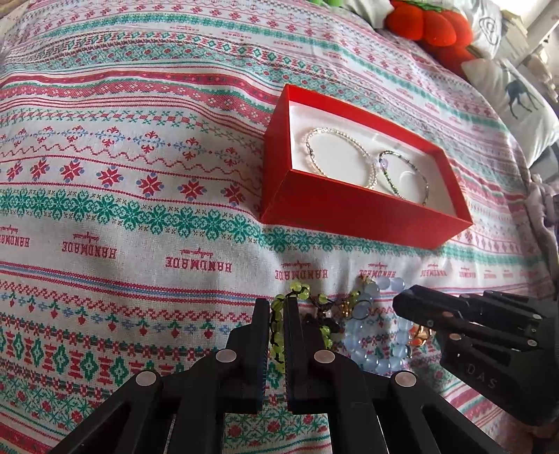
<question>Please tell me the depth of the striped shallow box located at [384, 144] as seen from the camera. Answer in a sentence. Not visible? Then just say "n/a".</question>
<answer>n/a</answer>
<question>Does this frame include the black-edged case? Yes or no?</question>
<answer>No.</answer>
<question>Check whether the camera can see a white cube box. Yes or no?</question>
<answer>No.</answer>
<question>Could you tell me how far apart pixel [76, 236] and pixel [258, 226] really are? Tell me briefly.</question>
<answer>Around 123 mm.</answer>
